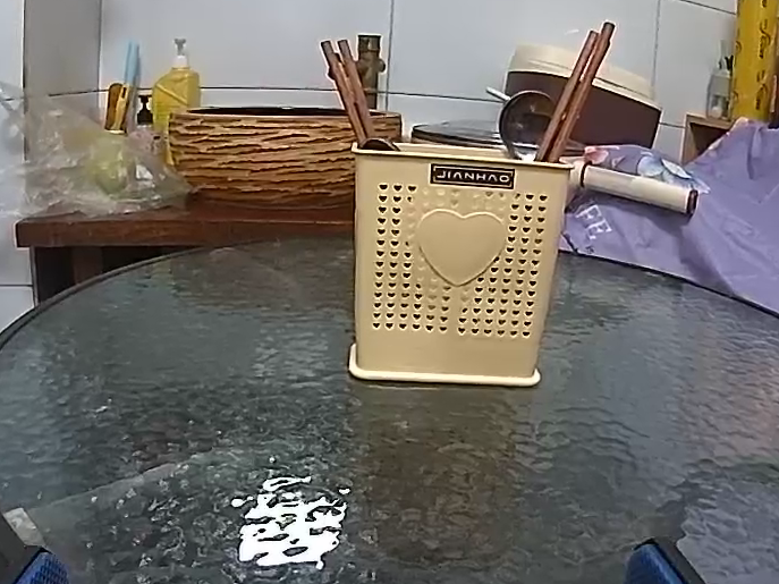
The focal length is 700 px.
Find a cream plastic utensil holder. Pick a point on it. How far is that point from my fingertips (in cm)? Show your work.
Where the fingertips would meet: at (348, 528), depth: about 13.1 cm
Cream plastic utensil holder: at (454, 226), depth: about 43.5 cm
Forward = object depth - fingertip depth = 43.5 - 13.1 = 30.4 cm
Right of the fingertips: about 6.7 cm
Down from the fingertips: about -11.1 cm
Straight-line distance = sqrt(forward^2 + right^2 + down^2) = sqrt(30.4^2 + 6.7^2 + (-11.1)^2) = 33.0 cm
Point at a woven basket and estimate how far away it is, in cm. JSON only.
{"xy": [252, 154], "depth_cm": 96.9}
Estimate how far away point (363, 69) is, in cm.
124.2
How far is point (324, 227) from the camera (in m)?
0.967
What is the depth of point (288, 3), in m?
1.274
